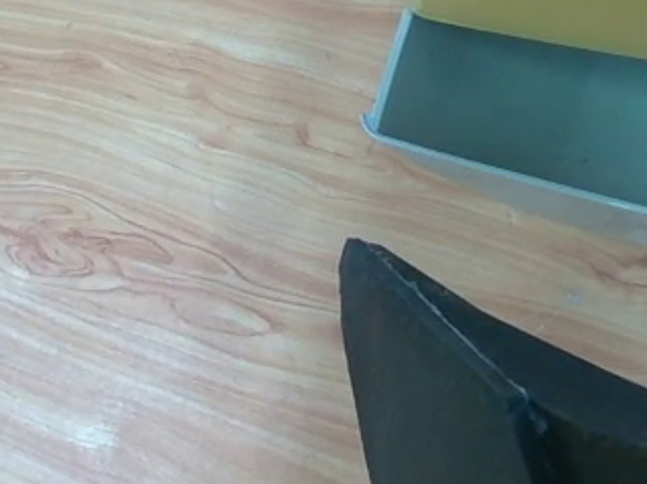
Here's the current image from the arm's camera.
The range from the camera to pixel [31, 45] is 40 centimeters.
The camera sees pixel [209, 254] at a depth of 37 centimeters.
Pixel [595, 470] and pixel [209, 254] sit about 31 centimeters from each other.
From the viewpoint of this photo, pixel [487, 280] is 35 centimeters away.
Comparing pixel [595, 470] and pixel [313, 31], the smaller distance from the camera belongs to pixel [595, 470].
